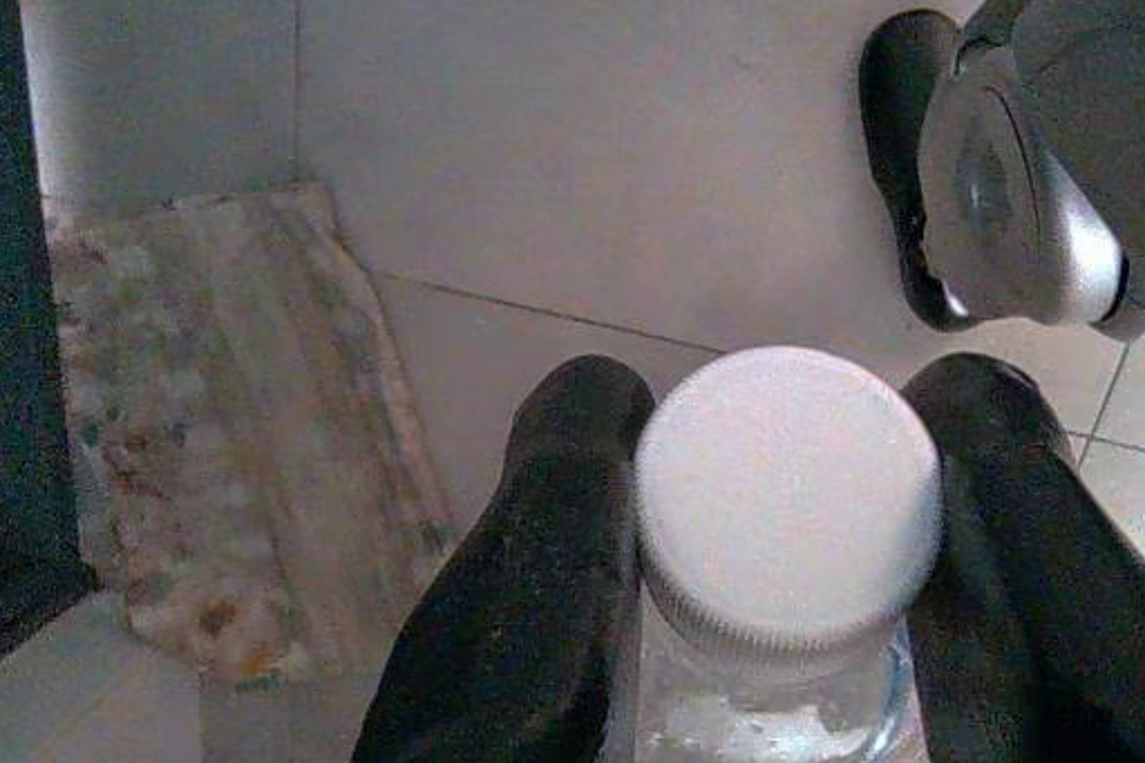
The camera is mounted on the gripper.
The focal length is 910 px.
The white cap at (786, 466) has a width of 3 cm.
